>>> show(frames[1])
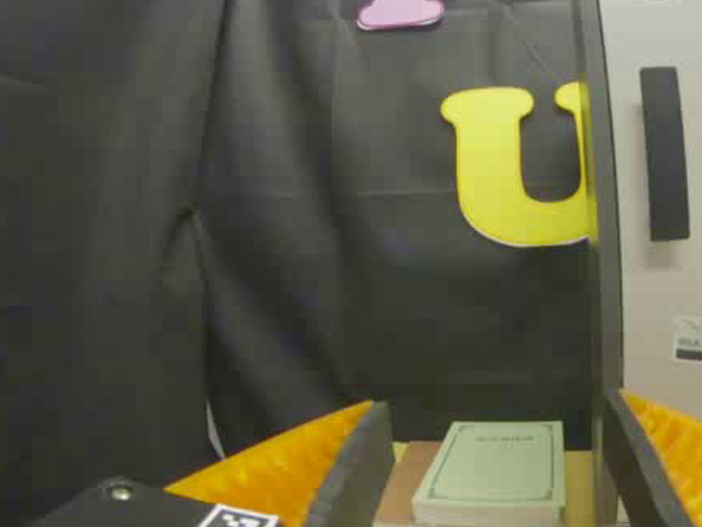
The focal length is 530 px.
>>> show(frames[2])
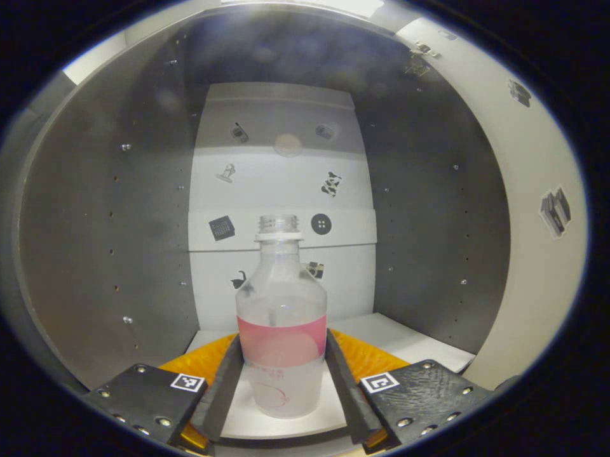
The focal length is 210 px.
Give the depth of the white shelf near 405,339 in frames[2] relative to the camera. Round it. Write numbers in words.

Twenty-five centimetres.

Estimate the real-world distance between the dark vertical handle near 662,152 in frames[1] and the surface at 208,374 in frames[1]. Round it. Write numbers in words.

One hundred three centimetres.

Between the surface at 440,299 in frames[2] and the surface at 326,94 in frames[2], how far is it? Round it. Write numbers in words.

Fifty-seven centimetres.

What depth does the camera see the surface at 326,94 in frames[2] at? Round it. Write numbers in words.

Forty-three centimetres.

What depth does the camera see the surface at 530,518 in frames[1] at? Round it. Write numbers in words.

Fifty-three centimetres.

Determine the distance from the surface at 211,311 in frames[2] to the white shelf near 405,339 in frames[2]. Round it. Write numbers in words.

Thirty-four centimetres.

